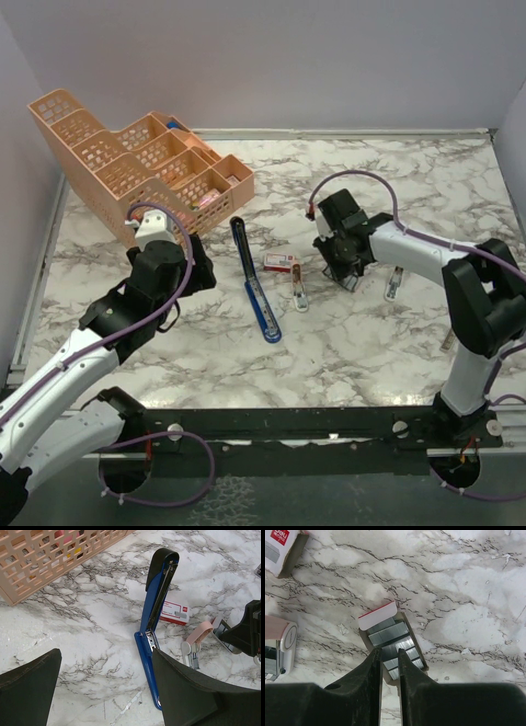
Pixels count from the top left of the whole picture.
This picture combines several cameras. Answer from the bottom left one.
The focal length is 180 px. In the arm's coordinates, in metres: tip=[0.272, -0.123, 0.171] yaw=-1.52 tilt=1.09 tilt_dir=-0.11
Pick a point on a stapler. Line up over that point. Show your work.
Stapler: pixel (155, 608)
Where the gripper would land: (81, 658)
Gap right in the picture ≈ 0.098 m
Gap up in the picture ≈ 0.073 m
Picture right, in the arm's axes = (cos(yaw), sin(yaw)) = (cos(-1.52), sin(-1.52)) = (0.051, -0.999)
Picture up, in the arm's axes = (-sin(yaw), cos(yaw)) = (0.999, 0.051)
Move = gap right · picture right + gap up · picture up = 0.098 · (0.051, -0.999) + 0.073 · (0.999, 0.051) = (0.078, -0.094) m
Goal = tip + move = (0.272, -0.123) + (0.078, -0.094) = (0.350, -0.217) m
Length of the move = √(0.078² + (-0.094)²) = 0.122 m
Lined up already (within 0.02 m)? 0.122 ≥ 0.02, so no
